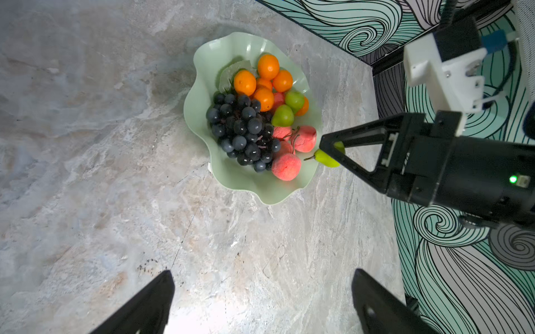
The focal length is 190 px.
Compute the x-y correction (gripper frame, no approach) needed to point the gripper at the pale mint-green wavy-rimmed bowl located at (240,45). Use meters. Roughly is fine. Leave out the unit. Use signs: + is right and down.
[-0.03, -0.12]
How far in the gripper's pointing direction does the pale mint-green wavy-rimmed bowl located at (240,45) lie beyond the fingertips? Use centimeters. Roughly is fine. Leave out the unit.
25
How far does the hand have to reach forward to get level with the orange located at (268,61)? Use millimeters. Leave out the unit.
249
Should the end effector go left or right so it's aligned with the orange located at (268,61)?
right
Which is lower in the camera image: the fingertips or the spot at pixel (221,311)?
the spot at pixel (221,311)
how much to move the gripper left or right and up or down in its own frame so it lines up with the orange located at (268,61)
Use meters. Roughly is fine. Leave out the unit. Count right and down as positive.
[0.01, -0.10]
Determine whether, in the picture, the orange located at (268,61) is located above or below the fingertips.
above
